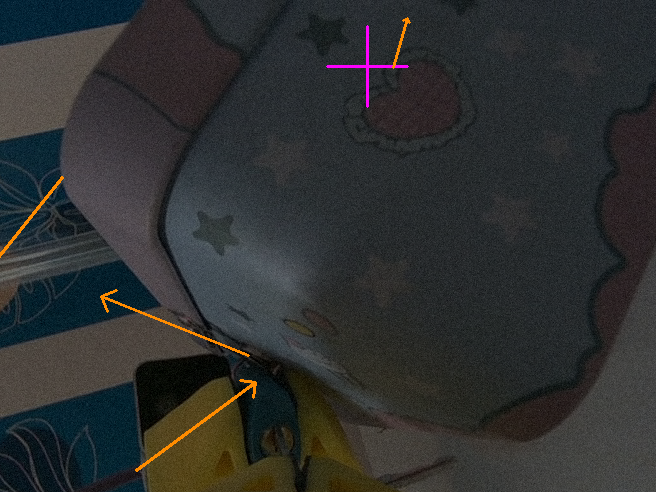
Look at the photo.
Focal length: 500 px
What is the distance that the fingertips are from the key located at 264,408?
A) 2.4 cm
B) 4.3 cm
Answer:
A)
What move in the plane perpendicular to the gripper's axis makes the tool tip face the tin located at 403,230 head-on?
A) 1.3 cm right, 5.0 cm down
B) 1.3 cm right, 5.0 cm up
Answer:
B)
